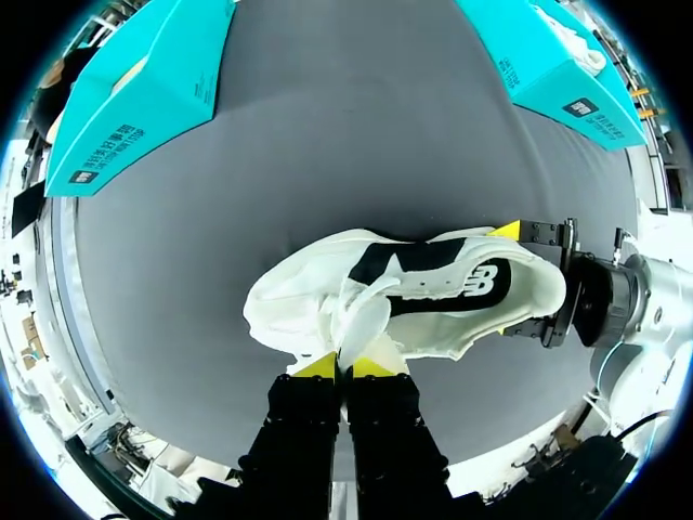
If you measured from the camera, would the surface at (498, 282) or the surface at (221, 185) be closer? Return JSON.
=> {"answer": "surface at (498, 282)"}
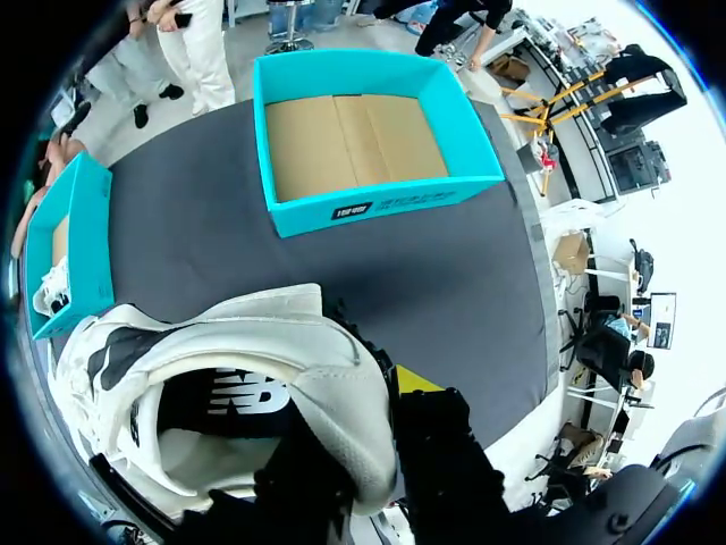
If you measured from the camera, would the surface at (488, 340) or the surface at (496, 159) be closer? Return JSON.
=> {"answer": "surface at (496, 159)"}
